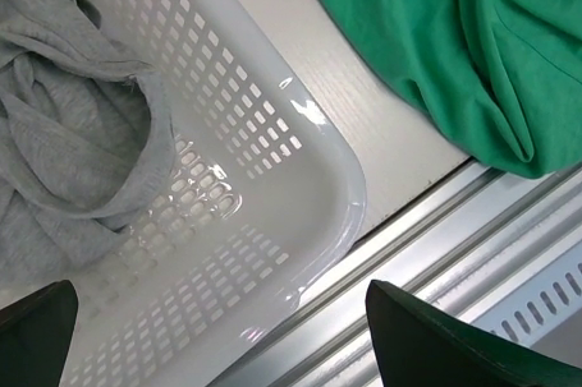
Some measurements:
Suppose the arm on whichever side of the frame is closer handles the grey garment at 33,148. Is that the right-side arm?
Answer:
no
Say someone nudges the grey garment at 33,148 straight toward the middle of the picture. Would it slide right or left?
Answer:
right
